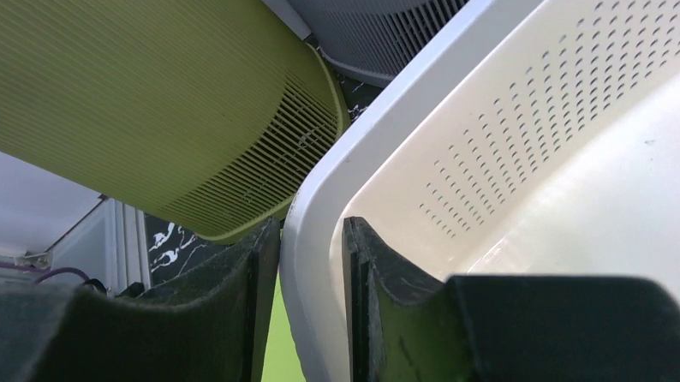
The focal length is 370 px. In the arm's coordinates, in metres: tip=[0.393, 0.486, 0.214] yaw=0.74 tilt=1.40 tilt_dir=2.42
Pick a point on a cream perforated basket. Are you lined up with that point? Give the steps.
Cream perforated basket: at (568, 142)
Going straight down, the gripper lands at: (311, 223)
Gap right in the picture ≈ 0.108 m
Gap up in the picture ≈ 0.064 m
Picture right, in the arm's axes = (cos(yaw), sin(yaw)) = (cos(0.74), sin(0.74)) = (0.738, 0.674)
Picture up, in the arm's axes = (-sin(yaw), cos(yaw)) = (-0.674, 0.738)
Move = gap right * picture right + gap up * picture up = 0.108 * (0.738, 0.674) + 0.064 * (-0.674, 0.738) = (0.037, 0.120) m
Target = tip + move = (0.393, 0.486) + (0.037, 0.120) = (0.430, 0.606) m
Distance to move = sqrt(0.037^2 + 0.120^2) = 0.126 m
Lined up (within 0.02 m)? 0.126 >= 0.02, so no
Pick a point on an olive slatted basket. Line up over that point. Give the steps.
Olive slatted basket: at (140, 83)
Going straight down, the gripper lands at: (311, 223)
Gap right in the picture ≈ -0.135 m
Gap up in the picture ≈ 0.128 m
Picture right, in the arm's axes = (cos(yaw), sin(yaw)) = (cos(0.74), sin(0.74)) = (0.738, 0.674)
Picture up, in the arm's axes = (-sin(yaw), cos(yaw)) = (-0.674, 0.738)
Move = gap right * picture right + gap up * picture up = -0.135 * (0.738, 0.674) + 0.128 * (-0.674, 0.738) = (-0.186, 0.003) m
Target = tip + move = (0.393, 0.486) + (-0.186, 0.003) = (0.207, 0.489) m
Distance to move = sqrt((-0.186)^2 + 0.003^2) = 0.186 m
Lined up before moving (within 0.02 m)? 0.186 >= 0.02, so no
